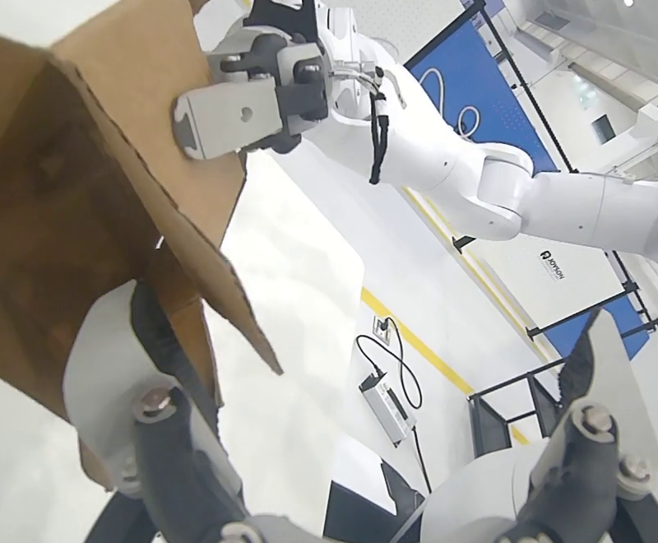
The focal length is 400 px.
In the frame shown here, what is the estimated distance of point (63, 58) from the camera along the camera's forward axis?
0.290 feet

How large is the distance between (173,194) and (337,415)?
0.453 meters

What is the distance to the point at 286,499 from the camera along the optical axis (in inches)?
15.76

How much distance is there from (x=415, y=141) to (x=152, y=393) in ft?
0.973

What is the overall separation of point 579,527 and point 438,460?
1.841 m

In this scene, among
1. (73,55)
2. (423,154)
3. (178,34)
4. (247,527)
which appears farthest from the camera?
(423,154)

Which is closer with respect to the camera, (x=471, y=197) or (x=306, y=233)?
(x=471, y=197)

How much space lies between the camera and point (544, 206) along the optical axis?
409mm

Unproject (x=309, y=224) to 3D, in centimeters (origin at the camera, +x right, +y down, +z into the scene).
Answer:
(-3.3, -8.3, 70.8)

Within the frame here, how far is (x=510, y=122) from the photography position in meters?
2.803

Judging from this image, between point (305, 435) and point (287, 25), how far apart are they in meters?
0.404

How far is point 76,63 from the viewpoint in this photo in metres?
0.093

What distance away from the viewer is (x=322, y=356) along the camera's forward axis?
0.561m

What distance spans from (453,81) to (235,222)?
8.930ft

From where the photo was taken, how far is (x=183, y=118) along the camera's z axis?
0.133m

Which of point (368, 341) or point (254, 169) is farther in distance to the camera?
point (368, 341)

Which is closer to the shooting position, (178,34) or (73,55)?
(73,55)

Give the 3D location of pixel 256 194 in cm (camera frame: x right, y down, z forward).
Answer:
(-10.9, -11.7, 62.5)

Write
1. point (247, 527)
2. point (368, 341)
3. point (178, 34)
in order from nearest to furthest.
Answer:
point (247, 527), point (178, 34), point (368, 341)

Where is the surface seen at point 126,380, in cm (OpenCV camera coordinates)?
(-4.2, 2.2, 8.5)

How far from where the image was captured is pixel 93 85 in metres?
0.098

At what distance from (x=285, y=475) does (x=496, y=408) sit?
2.239 metres

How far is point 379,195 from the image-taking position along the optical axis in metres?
2.758
